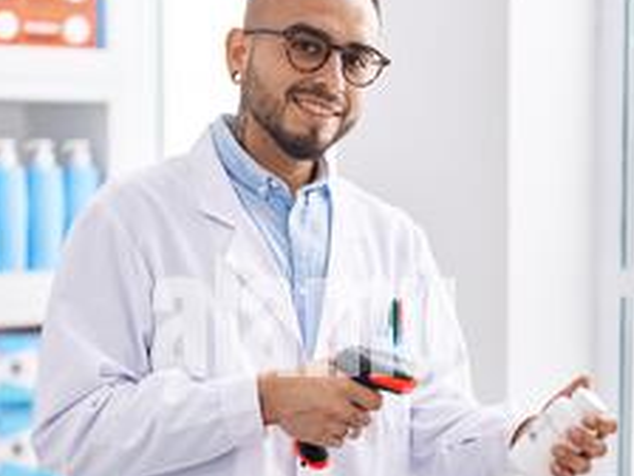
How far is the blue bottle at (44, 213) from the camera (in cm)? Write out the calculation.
Endpoints: (44, 138), (47, 270)
Physical span ≈ 28.3 cm
Span in the image = √((47 − 44)² + (270 − 138)²) = 132 px
Focal length ≈ 1550 px
Distance = focal length × physical span ÷ span in the image = 1550 × 28.3 ÷ 132 = 332.3 cm
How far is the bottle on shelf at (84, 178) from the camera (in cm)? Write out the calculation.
Endpoints: (64, 141), (71, 228)
Physical span ≈ 18.8 cm
Span in the image = √((71 − 64)² + (228 − 141)²) = 87 px
Distance = focal length × physical span ÷ span in the image = 1550 × 18.8 ÷ 87 = 334.9 cm
